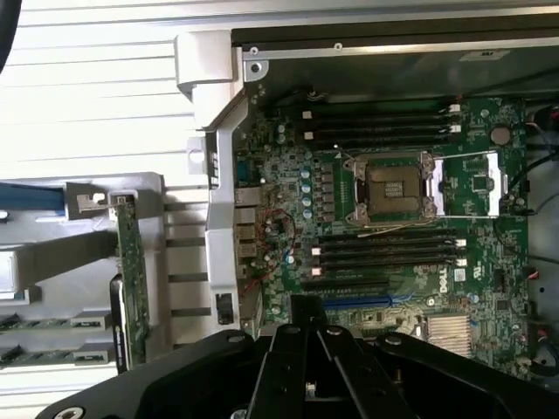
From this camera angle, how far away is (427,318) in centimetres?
36.1

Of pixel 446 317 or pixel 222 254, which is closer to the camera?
pixel 222 254

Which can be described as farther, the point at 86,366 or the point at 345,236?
the point at 86,366

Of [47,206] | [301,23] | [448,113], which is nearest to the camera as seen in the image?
[47,206]

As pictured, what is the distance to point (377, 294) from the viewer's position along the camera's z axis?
1.184ft

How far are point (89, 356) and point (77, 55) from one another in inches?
12.72

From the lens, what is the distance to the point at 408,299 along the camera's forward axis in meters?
0.361

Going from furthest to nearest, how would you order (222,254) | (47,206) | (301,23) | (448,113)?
1. (301,23)
2. (448,113)
3. (47,206)
4. (222,254)

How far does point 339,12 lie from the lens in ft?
1.198

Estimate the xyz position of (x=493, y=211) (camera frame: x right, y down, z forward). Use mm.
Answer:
(192, -2, 306)

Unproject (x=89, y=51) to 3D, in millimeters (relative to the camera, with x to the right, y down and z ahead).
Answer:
(-206, -176, 370)

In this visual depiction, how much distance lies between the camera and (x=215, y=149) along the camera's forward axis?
0.221 meters

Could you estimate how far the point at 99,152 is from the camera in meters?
0.376

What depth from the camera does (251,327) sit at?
252 millimetres

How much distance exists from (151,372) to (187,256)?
0.995ft

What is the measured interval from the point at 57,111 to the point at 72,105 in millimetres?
19

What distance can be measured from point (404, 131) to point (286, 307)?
221 mm

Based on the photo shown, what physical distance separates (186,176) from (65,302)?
0.192 meters

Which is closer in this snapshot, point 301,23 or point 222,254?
point 222,254

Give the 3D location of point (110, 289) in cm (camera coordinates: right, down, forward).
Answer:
(-14.8, 6.7, 29.9)

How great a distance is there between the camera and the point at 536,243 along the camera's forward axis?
1.215ft

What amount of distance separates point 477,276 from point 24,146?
20.12 inches

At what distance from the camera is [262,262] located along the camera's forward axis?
359mm
